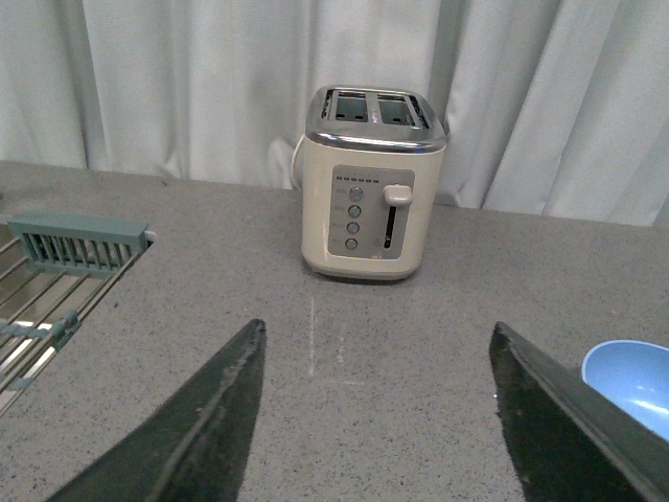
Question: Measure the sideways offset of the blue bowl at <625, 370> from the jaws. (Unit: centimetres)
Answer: 25.4cm to the right

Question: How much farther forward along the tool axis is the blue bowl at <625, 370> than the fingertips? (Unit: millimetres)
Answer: 193mm

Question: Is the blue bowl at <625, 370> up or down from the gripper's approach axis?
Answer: down

